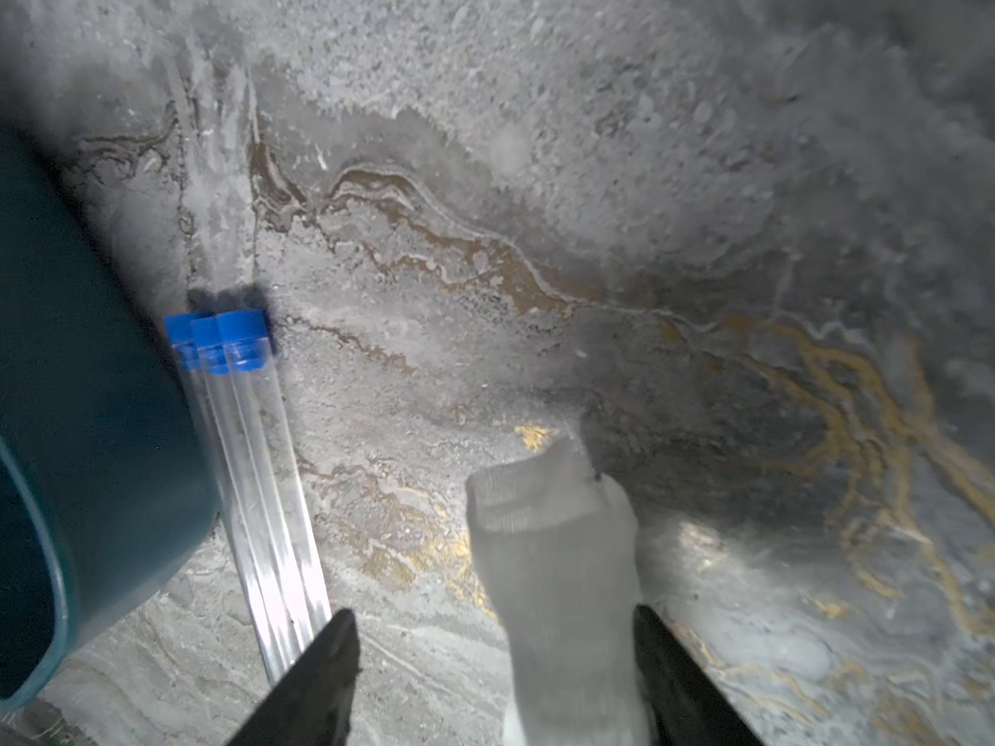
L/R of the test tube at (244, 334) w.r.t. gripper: left
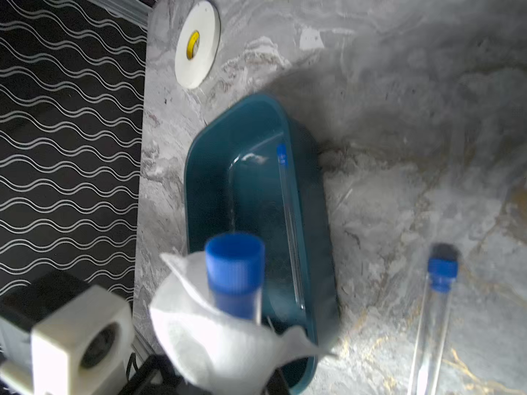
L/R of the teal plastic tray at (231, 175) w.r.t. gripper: left
